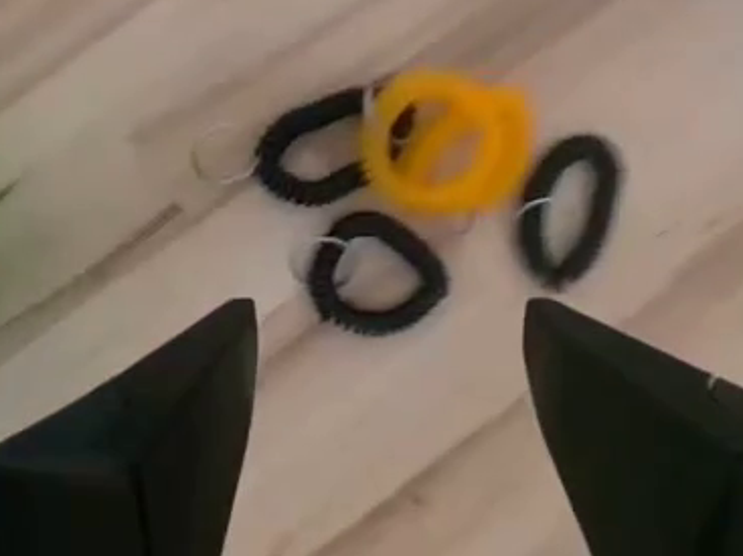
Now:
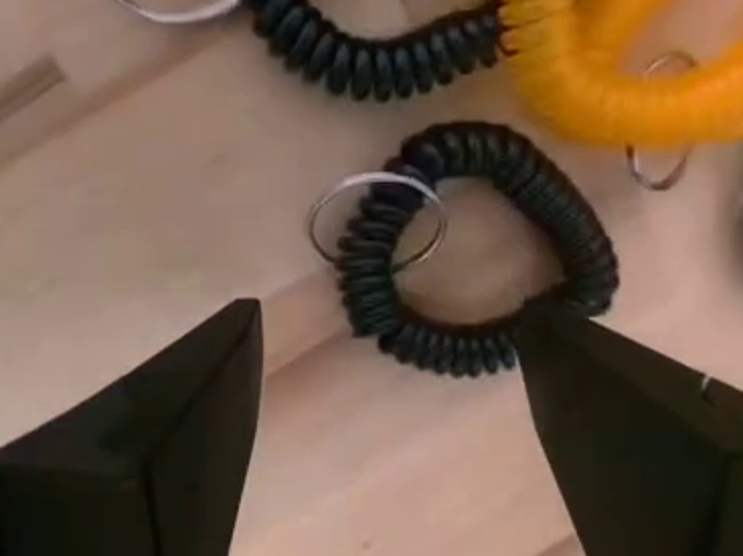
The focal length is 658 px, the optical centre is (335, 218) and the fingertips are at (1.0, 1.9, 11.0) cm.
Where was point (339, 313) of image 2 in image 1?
[313, 310]
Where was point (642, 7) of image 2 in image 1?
[428, 156]
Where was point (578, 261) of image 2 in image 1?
[429, 273]
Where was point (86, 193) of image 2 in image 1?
[193, 260]
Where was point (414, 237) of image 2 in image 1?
[342, 268]
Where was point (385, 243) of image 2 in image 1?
[329, 272]
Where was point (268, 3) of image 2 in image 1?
[265, 171]
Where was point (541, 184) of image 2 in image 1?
[402, 237]
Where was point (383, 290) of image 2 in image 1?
[332, 296]
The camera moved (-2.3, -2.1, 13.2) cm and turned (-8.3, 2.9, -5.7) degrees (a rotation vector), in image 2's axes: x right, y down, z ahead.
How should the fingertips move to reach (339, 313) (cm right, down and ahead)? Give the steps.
In image 1: (313, 310)
Lens distortion: small
Corrected for the turn = (313, 310) rotated by (8.3, -2.9, 5.7) degrees = (276, 210)
Shift in y = 210 − 313 = -103 px
Pixels from centre = 210 − 218 = -8 px
Depth = (focal length × move down − pixels from centre × move ahead) ÷ shift = (658 × (-2.1) − (-8) × 13.2) ÷ (-103) = (-1381.8 − (-105.6)) ÷ (-103) = -1276.2 ÷ (-103) = 12.4 cm
Right of the camera = (x − centre x) × depth ÷ focal length = (339 − 335) × 12.4 ÷ 658 = 0.1 cm
Down from the camera = (y − centre y) × depth ÷ focal length = (313 − 218) × 12.4 ÷ 658 = 1.8 cm
From the fingertips = (right, down, depth) − fingertips = (0.1, 1.8, 12.4) − (1.0, 1.9, 11.0) = (-0.9, -0.1, 1.4) cm
Between the fingers? maybe
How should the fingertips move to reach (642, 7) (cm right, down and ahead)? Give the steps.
In image 1: (428, 156)
Lens distortion: small
Corrected for the turn = (428, 156) rotated by (8.3, -2.9, 5.7) degrees = (407, 67)
Shift in x = 407 − 642 = -235 px
Pixels from centre = 407 − 335 = 72 px
Depth = (focal length × move right − pixels from centre × move ahead) ÷ shift = (658 × (-2.3) − 72 × 13.2) ÷ (-235) = (-1513.4 − 950.4) ÷ (-235) = -2463.8 ÷ (-235) = 10.5 cm
Right of the camera = (x − centre x) × depth ÷ focal length = (642 − 335) × 10.5 ÷ 658 = 4.9 cm
Down from the camera = (y − centre y) × depth ÷ focal length = (7 − 218) × 10.5 ÷ 658 = -3.4 cm
From the fingertips = (right, down, depth) − fingertips = (4.9, -3.4, 10.5) − (1.0, 1.9, 11.0) = (3.9, -5.3, -0.5) cm
Between the fingers? no
